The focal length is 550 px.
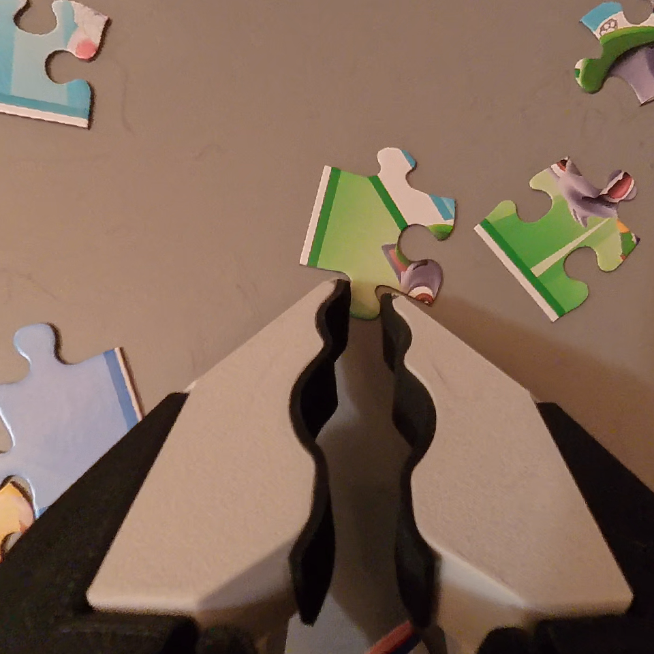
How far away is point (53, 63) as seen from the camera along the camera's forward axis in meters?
0.162

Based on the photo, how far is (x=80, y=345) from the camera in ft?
0.495

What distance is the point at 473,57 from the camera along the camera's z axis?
16.8 centimetres

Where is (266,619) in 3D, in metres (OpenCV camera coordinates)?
(-0.007, 0.037, 0.068)

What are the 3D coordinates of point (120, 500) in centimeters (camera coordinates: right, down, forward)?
(-2.8, 2.5, 7.9)

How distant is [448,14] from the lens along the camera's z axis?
0.555 feet

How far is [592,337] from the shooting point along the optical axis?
0.157m

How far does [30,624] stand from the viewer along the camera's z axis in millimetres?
64

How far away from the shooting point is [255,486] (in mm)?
79

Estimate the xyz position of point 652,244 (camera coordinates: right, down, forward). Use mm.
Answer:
(101, -25, 162)

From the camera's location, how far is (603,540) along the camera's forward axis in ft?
0.221

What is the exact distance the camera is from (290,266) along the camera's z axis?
0.156 m

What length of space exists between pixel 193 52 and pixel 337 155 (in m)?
0.050

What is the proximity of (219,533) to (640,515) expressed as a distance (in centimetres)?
5.7
